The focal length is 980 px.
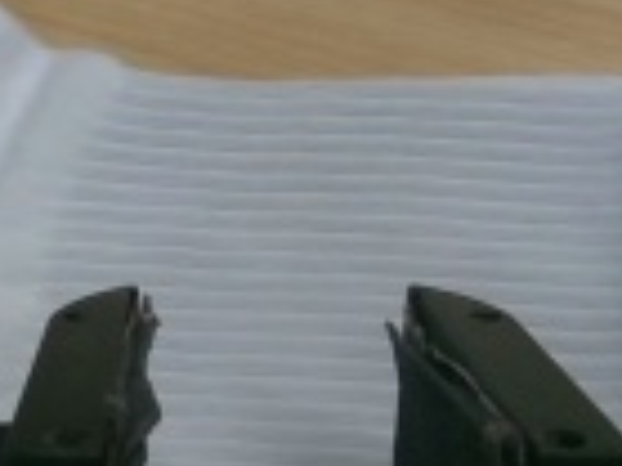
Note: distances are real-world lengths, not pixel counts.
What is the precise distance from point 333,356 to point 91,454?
7.6cm

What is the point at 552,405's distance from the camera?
0.259 feet

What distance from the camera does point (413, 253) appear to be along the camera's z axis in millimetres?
151

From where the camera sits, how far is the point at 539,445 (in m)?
0.073

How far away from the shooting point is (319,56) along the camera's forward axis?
0.169m

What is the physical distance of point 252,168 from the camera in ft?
0.519

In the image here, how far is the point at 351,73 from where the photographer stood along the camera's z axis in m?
0.167

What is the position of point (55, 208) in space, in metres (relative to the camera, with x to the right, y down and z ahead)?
(-0.042, -0.004, 0.155)

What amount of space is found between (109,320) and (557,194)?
0.283 ft

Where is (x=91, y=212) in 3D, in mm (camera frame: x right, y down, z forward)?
(-36, -3, 155)

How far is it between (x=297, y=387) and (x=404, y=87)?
5.5cm

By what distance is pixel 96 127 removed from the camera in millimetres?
163

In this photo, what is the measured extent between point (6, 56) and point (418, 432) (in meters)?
0.111

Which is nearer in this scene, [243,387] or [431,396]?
[431,396]

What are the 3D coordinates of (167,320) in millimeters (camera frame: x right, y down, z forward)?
(-22, 13, 146)

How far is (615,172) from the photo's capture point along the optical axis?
0.516ft

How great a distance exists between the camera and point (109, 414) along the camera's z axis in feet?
0.249

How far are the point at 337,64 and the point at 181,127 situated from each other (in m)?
0.028

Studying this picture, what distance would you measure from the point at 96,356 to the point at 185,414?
5.6cm
